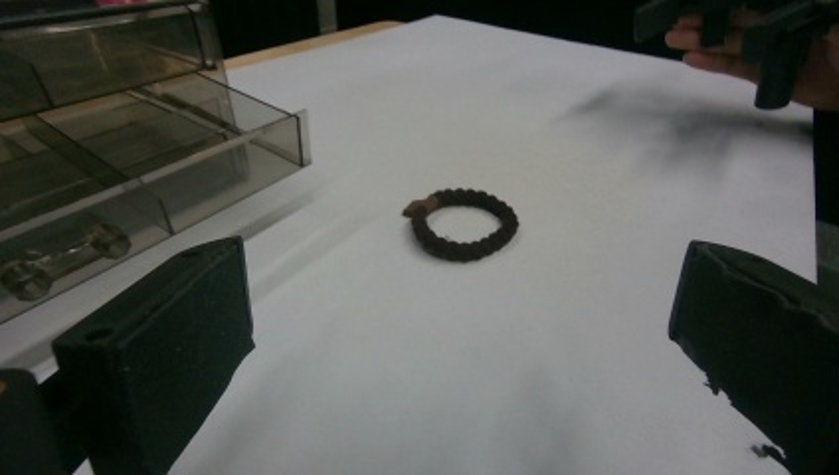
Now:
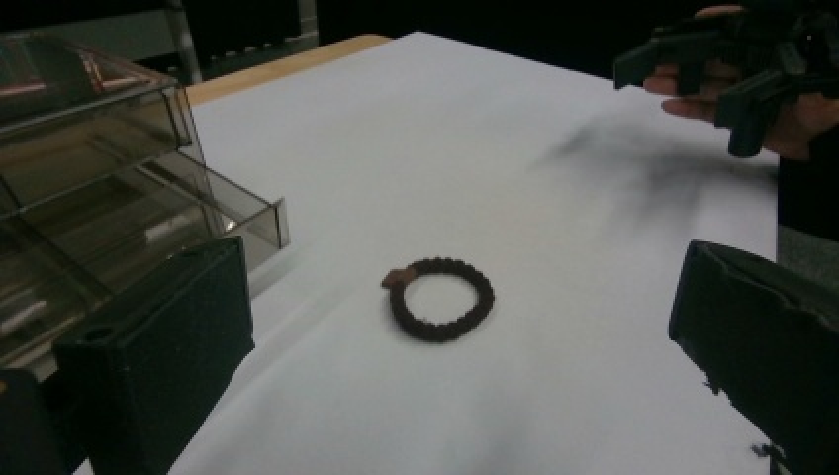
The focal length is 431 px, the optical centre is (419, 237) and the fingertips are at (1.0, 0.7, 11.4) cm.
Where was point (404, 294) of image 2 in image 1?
[426, 219]
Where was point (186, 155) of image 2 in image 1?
[210, 78]
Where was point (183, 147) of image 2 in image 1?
[207, 70]
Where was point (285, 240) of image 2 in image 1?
[307, 160]
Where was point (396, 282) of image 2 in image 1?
[418, 207]
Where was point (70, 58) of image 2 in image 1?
out of view
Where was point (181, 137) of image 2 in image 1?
[206, 58]
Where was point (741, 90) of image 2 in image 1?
[767, 20]
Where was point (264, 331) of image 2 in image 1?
[282, 252]
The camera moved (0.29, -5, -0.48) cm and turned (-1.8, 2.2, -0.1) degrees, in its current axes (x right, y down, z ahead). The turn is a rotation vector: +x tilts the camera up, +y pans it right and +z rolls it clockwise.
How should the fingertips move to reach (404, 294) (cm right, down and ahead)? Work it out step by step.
Same point in image 1: (426, 219)
Lens distortion: small
With the camera's turn undone = (426, 219) rotated by (1.8, -2.2, 0.1) degrees = (409, 205)
Parallax in y = 205 - 294 = -89 px
Pixels from centre = 205 - 237 = -32 px
Depth = (focal length * move down - pixels from centre * move ahead) / parallax = (431 * (-5) - (-32) * (-0.48)) / (-89) = (-2155 - 15.36) / (-89) = -2170.36 / (-89) = 24.4 cm
Right of the camera = (x - centre x) * depth / focal length = (404 - 419) * 24.4 / 431 = -0.8 cm
Down from the camera = (y - centre y) * depth / focal length = (294 - 237) * 24.4 / 431 = 3.2 cm
From the fingertips = (right, down, depth) - fingertips = (-0.8, 3.2, 24.4) - (1.0, 0.7, 11.4) = (-1.8, 2.5, 13.0) cm
Between the fingers? no
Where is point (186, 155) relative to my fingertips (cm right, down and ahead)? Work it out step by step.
Same point in image 1: (210, 78)
Lens distortion: small
With the camera's turn undone = (210, 78) rotated by (1.8, -2.2, 0.1) degrees = (187, 59)
Parallax in y = 59 - 155 = -96 px
Pixels from centre = 59 - 237 = -178 px
Depth = (focal length * move down - pixels from centre * move ahead) / parallax = (431 * (-5) - (-178) * (-0.48)) / (-96) = (-2155 - 85.44) / (-96) = -2240.44 / (-96) = 23.3 cm
Right of the camera = (x - centre x) * depth / focal length = (186 - 419) * 23.3 / 431 = -12.6 cm
Down from the camera = (y - centre y) * depth / focal length = (155 - 237) * 23.3 / 431 = -4.4 cm
From the fingertips = (right, down, depth) - fingertips = (-12.6, -4.4, 23.3) - (1.0, 0.7, 11.4) = (-13.6, -5.1, 11.9) cm
Between the fingers? no
